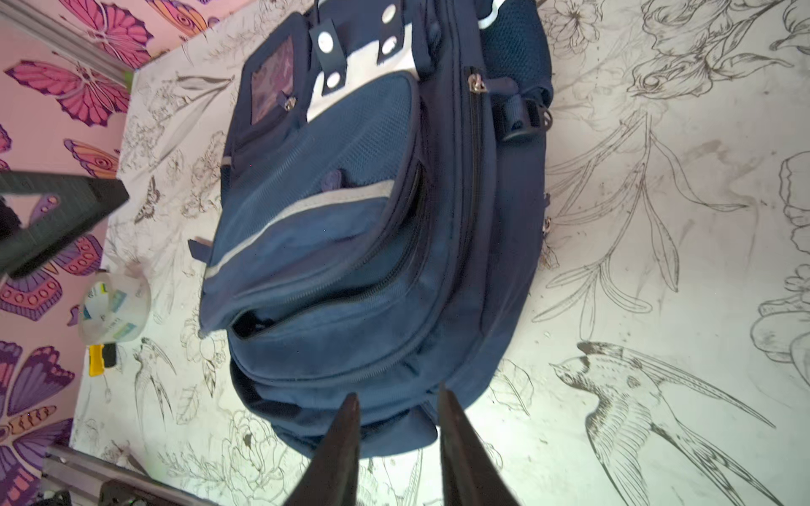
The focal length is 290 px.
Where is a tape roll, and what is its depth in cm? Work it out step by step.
Position in the image: (115, 311)
Endpoints: (110, 272), (118, 343)
Apparent size = √((118 - 110)² + (343 - 272)²) = 71 px
True size ≈ 10.5 cm
Distance from the camera = focal length × true size / apparent size = 290 × 10.5 / 71 = 42.9 cm
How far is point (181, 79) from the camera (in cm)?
54.5
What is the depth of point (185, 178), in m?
0.485
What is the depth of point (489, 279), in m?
0.185
